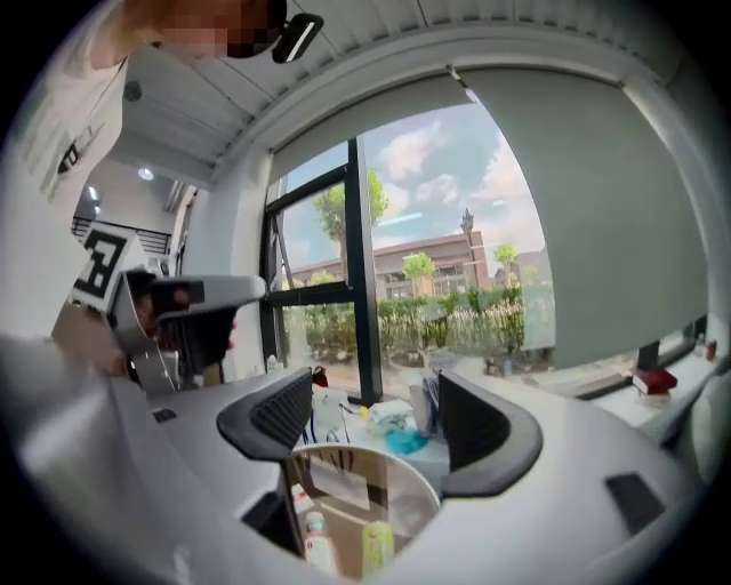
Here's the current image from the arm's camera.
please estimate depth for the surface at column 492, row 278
About 641mm.
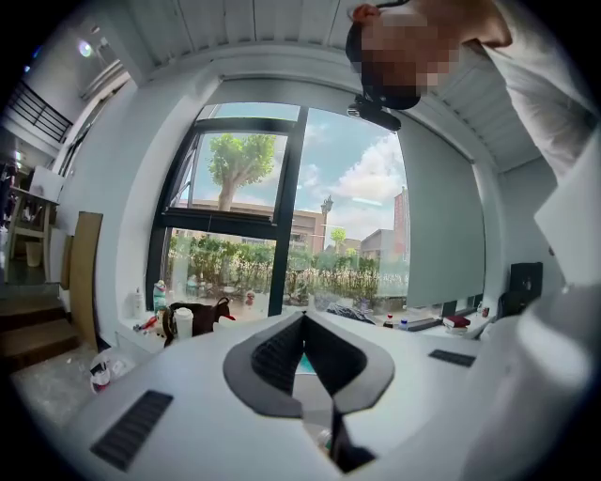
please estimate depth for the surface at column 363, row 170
About 906mm.
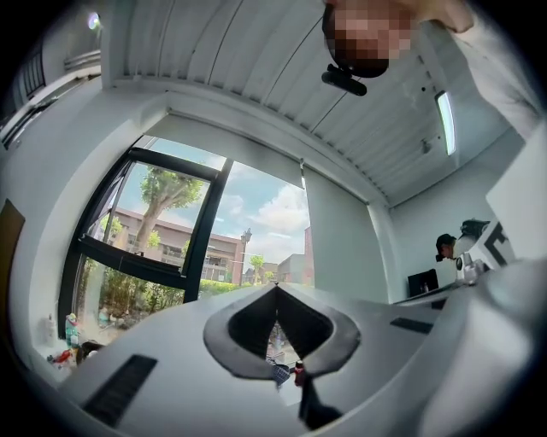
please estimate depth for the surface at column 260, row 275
About 853mm.
